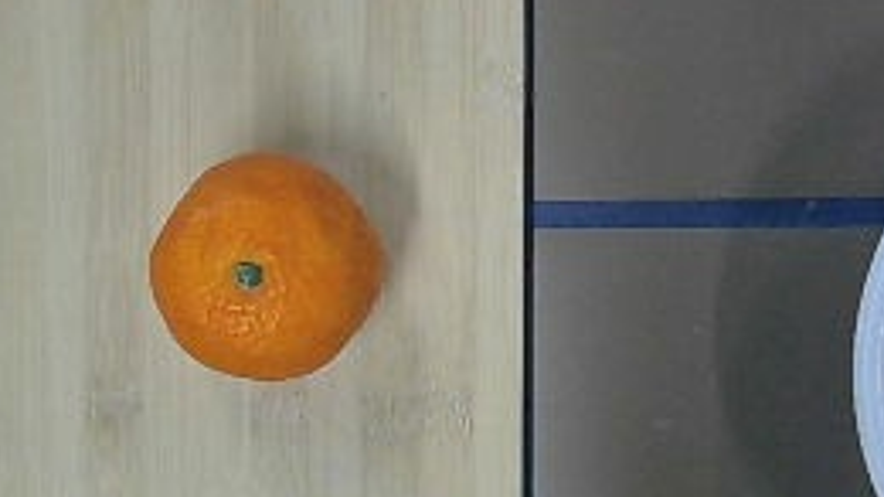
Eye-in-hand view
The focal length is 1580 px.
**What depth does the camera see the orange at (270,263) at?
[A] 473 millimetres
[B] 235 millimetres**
[A] 473 millimetres

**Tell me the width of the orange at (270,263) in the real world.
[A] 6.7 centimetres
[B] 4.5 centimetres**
[A] 6.7 centimetres

